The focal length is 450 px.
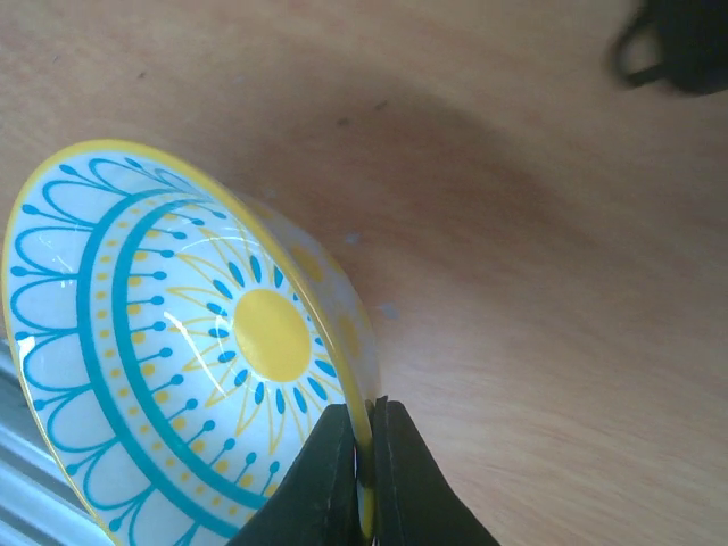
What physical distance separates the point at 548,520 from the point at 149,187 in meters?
0.180

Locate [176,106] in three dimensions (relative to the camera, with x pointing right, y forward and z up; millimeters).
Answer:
(-67, 161, 59)

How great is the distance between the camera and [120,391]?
14.4cm

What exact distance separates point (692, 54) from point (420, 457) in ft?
0.485

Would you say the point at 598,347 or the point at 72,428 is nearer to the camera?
the point at 72,428

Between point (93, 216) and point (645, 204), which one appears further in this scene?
point (645, 204)

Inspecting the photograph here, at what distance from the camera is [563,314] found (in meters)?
0.155

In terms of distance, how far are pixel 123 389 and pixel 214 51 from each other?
11.9cm

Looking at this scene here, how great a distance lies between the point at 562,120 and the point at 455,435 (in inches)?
4.62

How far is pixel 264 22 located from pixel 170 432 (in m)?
0.142

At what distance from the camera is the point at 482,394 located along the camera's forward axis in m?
0.164

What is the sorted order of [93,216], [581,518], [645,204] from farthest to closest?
[581,518]
[645,204]
[93,216]

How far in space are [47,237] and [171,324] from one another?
46 millimetres

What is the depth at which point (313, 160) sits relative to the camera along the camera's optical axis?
157 mm

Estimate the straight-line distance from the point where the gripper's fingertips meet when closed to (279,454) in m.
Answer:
0.061

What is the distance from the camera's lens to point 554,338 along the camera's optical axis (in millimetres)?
157

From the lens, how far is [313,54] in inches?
5.93

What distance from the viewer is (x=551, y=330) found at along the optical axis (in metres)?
0.156

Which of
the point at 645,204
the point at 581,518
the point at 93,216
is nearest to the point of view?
the point at 93,216

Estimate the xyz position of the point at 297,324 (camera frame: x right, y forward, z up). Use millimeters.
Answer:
(-19, 135, -17)

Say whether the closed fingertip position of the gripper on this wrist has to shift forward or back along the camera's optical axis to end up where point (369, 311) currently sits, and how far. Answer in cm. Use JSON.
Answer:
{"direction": "forward", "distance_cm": 6.9}

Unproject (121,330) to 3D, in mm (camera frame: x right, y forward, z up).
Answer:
(-78, 145, -20)

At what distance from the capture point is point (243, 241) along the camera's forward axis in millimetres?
131

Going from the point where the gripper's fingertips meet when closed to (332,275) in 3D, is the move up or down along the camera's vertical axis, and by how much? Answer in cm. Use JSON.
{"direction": "up", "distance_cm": 3.2}

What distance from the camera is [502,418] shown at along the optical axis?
164mm

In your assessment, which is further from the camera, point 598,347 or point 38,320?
point 598,347

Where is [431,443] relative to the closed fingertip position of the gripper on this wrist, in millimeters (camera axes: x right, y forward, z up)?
(26, 75, -32)
